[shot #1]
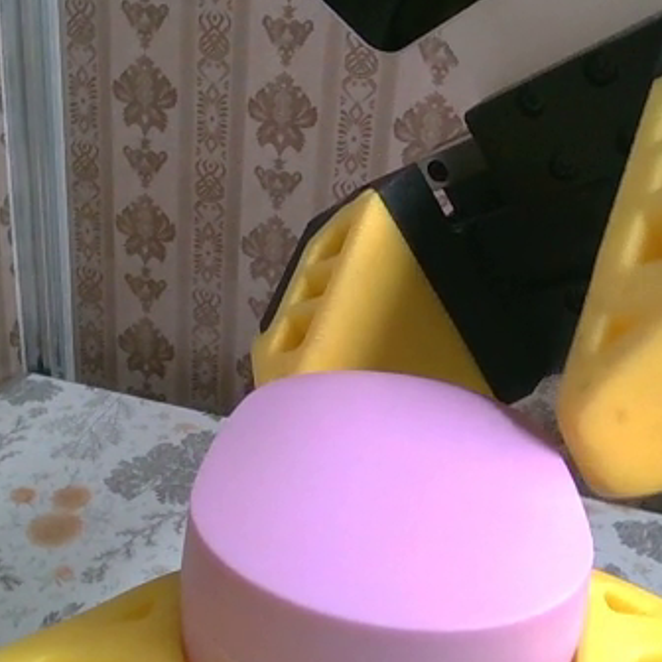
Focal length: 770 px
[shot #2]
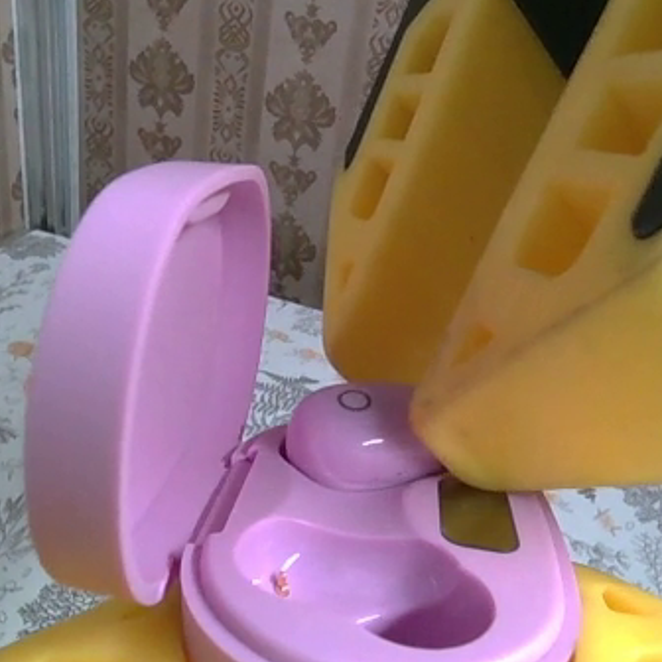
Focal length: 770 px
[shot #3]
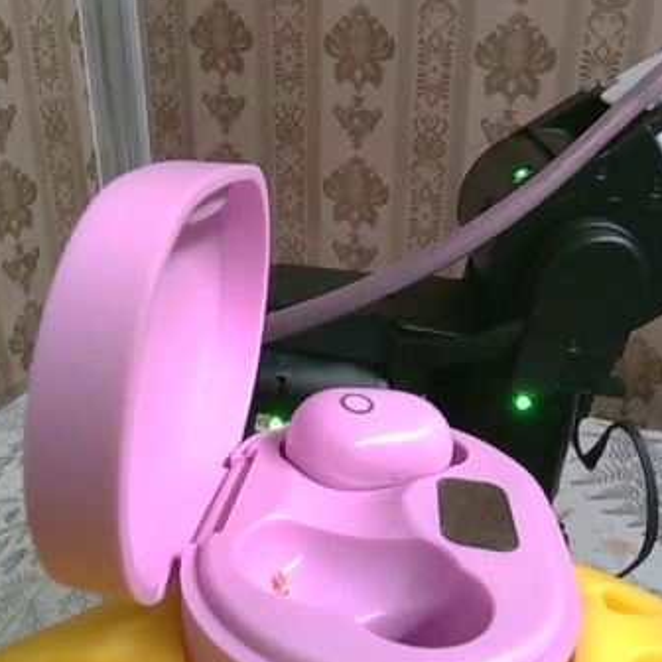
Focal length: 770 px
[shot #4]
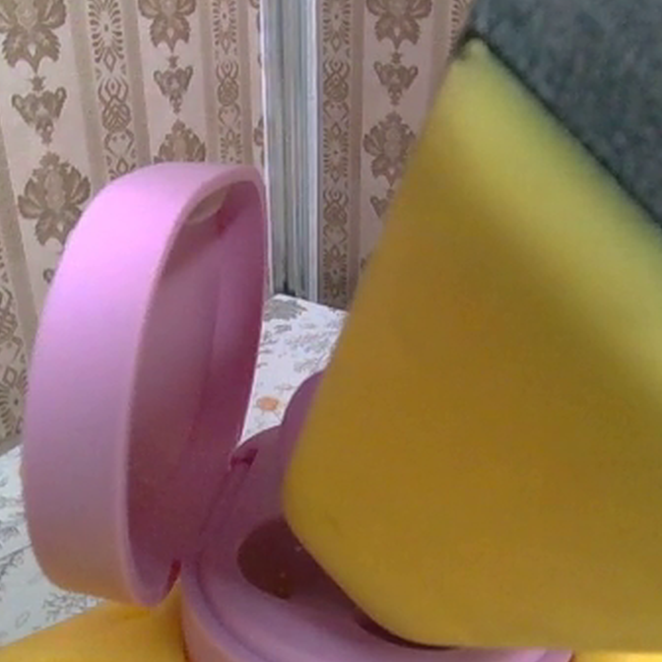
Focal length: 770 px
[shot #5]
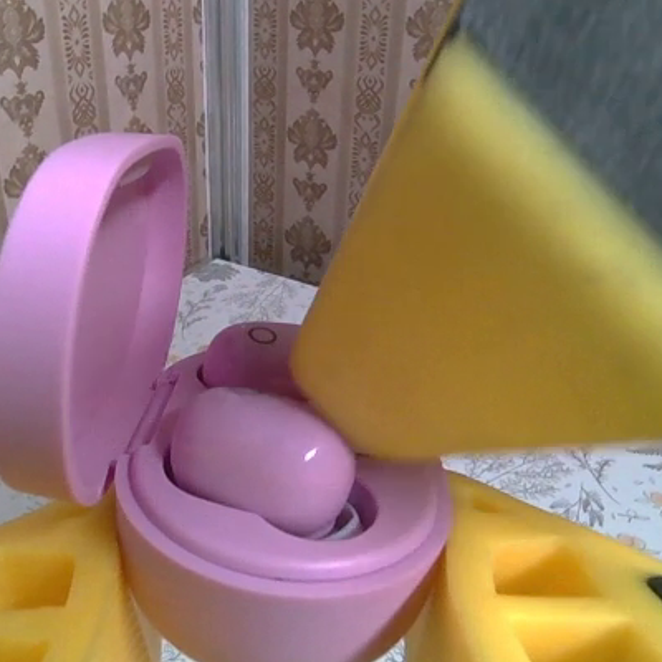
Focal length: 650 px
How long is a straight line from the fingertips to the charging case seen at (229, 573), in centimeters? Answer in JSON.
{"result_cm": 3.4}

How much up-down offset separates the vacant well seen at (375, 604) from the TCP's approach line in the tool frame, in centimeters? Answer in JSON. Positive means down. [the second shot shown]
{"down_cm": -1.2}

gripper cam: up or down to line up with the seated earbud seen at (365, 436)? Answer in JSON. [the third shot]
{"result": "up"}

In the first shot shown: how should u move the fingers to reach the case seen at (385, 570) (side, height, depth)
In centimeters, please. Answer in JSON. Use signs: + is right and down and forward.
{"right_cm": 0.0, "down_cm": -2.3, "forward_cm": -1.7}

